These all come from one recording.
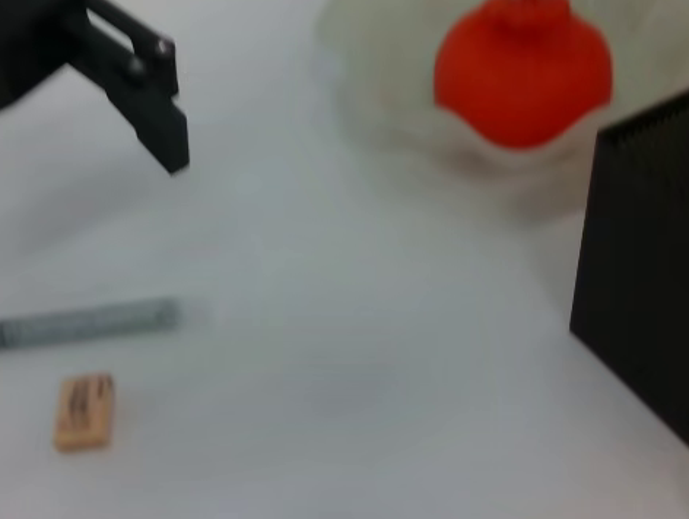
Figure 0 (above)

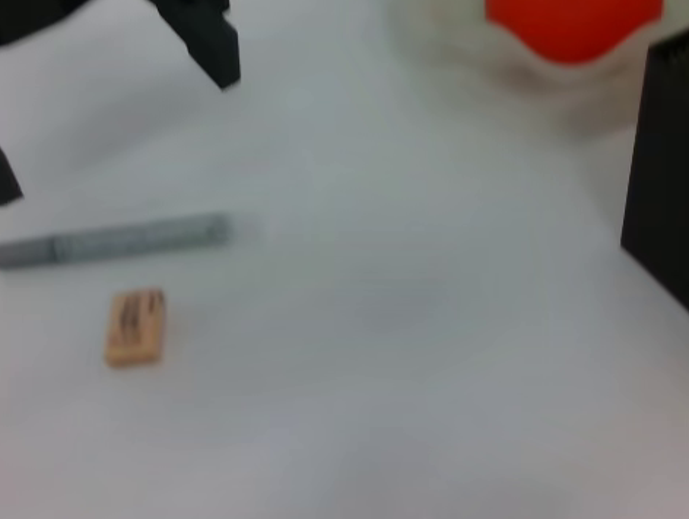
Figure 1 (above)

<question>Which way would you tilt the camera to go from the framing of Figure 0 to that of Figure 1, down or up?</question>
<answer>down</answer>
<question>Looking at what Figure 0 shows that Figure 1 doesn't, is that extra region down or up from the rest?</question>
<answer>up</answer>
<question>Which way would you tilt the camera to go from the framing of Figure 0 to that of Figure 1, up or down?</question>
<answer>down</answer>
